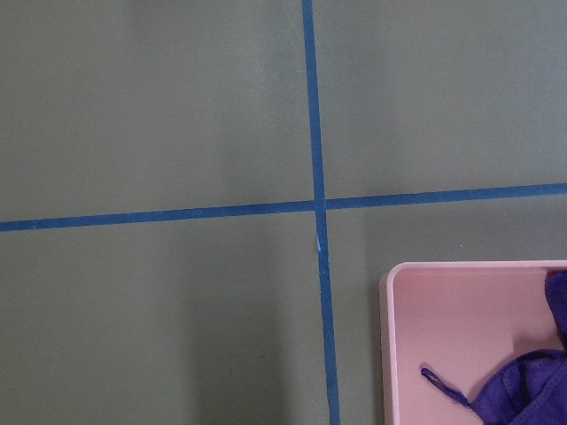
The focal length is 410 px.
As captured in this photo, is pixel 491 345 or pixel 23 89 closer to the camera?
pixel 491 345

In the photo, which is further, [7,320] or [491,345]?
[7,320]

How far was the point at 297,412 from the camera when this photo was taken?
1.228 feet

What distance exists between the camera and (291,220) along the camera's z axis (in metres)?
0.395

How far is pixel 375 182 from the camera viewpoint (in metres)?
0.393

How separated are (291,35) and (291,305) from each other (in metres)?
0.269

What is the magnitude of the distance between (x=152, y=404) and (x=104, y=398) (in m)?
0.047

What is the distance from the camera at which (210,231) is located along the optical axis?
400mm

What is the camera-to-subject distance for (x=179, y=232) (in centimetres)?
40.3

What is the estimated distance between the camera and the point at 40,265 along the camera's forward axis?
1.347ft

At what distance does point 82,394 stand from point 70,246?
0.143m

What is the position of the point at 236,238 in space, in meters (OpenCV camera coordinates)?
(-0.047, 0.027, 0.398)

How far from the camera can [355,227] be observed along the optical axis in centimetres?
39.0

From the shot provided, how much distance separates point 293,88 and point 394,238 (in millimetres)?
178

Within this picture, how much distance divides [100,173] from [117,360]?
18.6cm

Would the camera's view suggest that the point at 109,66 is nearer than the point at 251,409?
No

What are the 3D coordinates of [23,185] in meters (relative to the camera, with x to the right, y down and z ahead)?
(-0.270, -0.027, 0.422)

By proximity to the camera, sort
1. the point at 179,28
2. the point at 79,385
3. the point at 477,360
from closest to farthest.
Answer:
the point at 477,360, the point at 79,385, the point at 179,28

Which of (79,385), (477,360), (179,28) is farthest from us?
(179,28)

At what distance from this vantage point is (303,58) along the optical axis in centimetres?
41.3

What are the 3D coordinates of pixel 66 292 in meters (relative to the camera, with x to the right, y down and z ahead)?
(-0.215, 0.081, 0.405)

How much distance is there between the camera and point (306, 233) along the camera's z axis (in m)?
0.393

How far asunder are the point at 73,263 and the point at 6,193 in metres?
0.105
